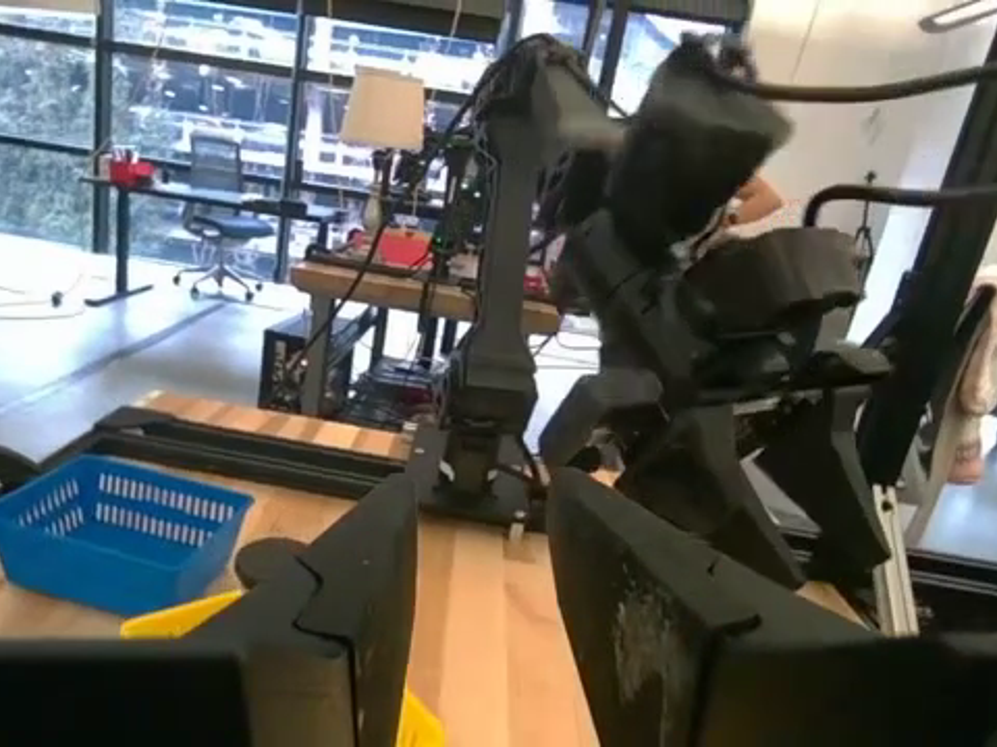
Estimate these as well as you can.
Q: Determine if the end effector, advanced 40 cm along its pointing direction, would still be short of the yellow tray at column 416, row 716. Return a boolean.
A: False
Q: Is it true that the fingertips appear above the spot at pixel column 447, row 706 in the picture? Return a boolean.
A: True.
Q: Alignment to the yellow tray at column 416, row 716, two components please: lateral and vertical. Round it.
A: Left by 2 cm, then down by 22 cm.
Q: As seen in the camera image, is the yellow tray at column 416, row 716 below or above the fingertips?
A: Below.
